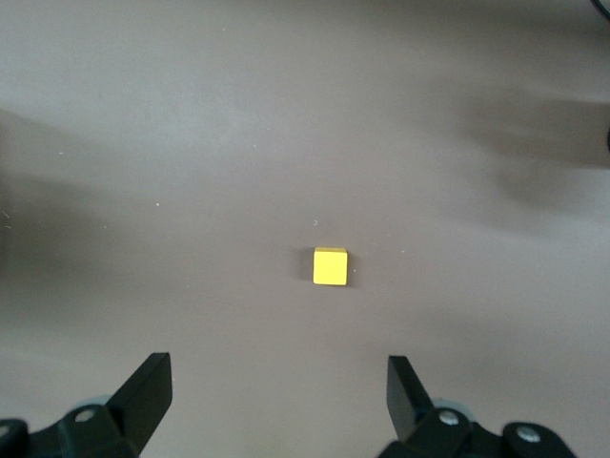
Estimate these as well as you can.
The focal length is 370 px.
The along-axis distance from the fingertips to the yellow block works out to 40.6 cm.
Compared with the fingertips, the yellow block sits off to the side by 4.8 cm right.
